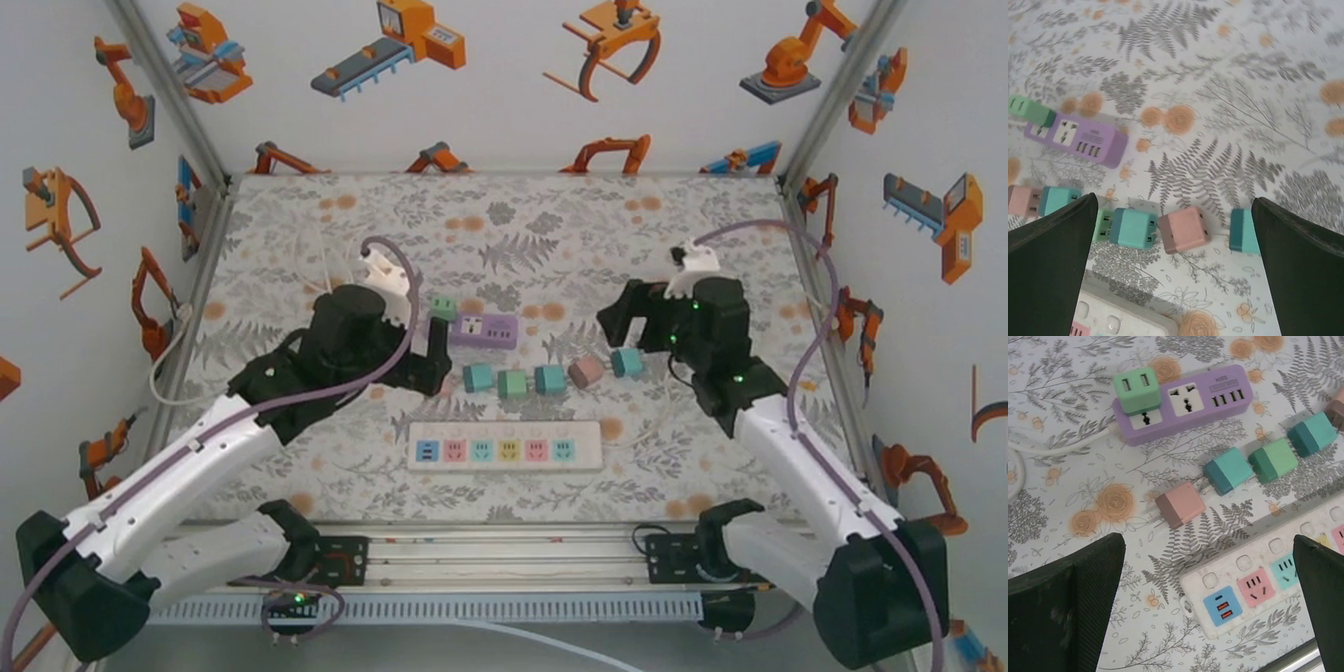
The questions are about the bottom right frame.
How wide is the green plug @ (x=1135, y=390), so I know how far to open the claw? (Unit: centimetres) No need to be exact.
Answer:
4
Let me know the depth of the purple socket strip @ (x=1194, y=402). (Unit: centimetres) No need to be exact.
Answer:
31
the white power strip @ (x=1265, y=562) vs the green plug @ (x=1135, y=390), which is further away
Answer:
white power strip
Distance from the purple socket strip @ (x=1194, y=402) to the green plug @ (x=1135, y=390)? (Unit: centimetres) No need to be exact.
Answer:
7
